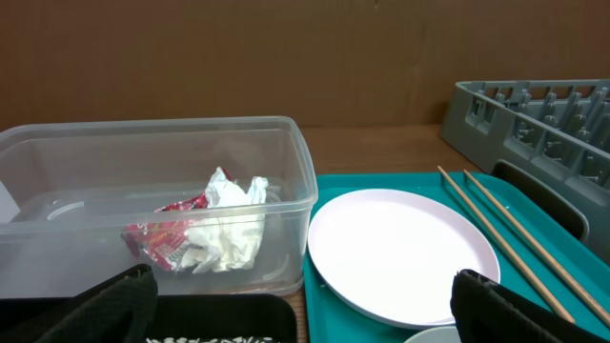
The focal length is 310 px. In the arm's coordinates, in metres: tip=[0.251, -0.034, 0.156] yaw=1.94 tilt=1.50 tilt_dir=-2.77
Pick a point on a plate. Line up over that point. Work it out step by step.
Plate: pixel (393, 243)
Going straight down, the gripper lands: below the picture
Gap right in the picture ~ 0.100 m
Gap up in the picture ~ 0.186 m
Picture right, in the arm's axes = (cos(yaw), sin(yaw)) = (cos(1.94), sin(1.94)) = (-0.361, 0.933)
Picture up, in the arm's axes = (-sin(yaw), cos(yaw)) = (-0.933, -0.361)
Move = gap right * picture right + gap up * picture up = 0.100 * (-0.361, 0.933) + 0.186 * (-0.933, -0.361) = (-0.210, 0.026) m
Target = tip + move = (0.251, -0.034) + (-0.210, 0.026) = (0.041, -0.008) m
Distance to move = sqrt((-0.210)**2 + 0.026**2) = 0.212 m
Already lined up (within 0.02 m)? 0.212 >= 0.02, so no
